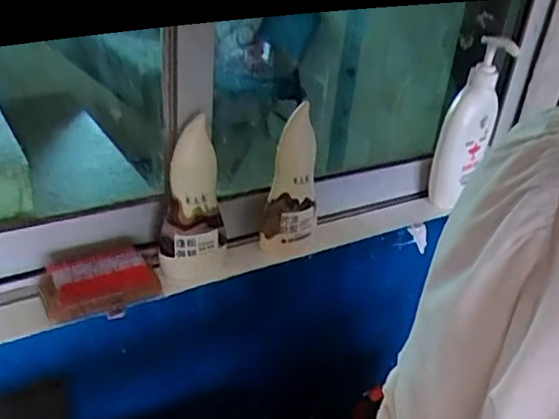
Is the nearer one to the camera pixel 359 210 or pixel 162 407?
pixel 162 407

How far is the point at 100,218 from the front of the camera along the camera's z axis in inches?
25.43

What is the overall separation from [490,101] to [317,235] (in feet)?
1.00

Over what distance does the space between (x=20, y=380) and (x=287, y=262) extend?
1.033ft

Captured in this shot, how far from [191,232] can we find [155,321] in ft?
0.35

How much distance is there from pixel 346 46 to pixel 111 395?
210.9 centimetres

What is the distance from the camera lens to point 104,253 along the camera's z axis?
1.991 feet

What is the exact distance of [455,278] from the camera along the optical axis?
24.3 cm

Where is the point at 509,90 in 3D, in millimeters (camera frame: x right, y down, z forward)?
(350, -181, 868)

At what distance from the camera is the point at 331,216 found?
2.511ft

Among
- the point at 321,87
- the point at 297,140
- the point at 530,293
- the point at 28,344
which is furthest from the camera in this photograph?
the point at 321,87

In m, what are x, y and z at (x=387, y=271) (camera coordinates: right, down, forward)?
(0.153, 0.087, 0.808)

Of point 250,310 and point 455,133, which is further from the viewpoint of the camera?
point 455,133

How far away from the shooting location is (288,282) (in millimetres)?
709

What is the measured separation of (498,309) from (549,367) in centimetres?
3.0

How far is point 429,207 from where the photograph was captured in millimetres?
859

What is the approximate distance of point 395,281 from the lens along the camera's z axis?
834mm

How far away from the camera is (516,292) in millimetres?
218

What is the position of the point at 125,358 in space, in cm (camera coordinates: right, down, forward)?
(-17.0, 16.4, 62.9)

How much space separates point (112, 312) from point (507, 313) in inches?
17.75

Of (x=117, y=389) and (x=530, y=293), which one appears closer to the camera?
(x=530, y=293)

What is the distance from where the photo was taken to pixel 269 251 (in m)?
0.69

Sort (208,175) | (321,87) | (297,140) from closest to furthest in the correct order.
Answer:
(297,140)
(208,175)
(321,87)
